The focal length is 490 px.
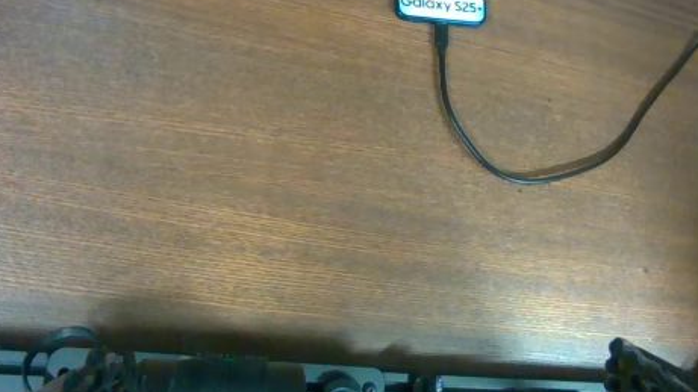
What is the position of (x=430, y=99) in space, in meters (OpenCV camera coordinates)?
(0.065, -0.076, 0.386)

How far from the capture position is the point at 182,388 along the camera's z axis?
18.4 cm

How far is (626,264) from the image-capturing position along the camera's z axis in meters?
0.402

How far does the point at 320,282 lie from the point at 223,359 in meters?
0.150

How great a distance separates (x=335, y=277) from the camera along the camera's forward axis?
0.355m

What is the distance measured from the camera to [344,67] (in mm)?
376

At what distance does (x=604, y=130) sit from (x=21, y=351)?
0.459 metres

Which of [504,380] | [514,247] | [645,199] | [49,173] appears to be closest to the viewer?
[49,173]

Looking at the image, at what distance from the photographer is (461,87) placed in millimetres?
393

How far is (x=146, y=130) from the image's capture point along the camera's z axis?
0.343m

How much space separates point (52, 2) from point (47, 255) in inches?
6.67

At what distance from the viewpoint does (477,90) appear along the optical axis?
0.395 metres

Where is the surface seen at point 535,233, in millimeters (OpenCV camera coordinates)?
(151, 31, 389)

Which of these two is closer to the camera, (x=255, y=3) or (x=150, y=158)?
(x=150, y=158)

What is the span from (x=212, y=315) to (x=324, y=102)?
0.560ft

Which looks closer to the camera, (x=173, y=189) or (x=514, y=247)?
(x=173, y=189)

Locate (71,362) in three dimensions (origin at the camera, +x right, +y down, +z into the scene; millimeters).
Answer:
(-158, 95, 288)

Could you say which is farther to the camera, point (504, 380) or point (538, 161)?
point (538, 161)

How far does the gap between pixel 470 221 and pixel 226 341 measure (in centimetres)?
19.8

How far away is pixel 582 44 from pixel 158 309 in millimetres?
401

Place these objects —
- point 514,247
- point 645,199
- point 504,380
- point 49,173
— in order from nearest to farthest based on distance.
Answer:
point 49,173
point 504,380
point 514,247
point 645,199

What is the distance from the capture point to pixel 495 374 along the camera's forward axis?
1.207ft

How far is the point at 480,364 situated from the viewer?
14.44 inches
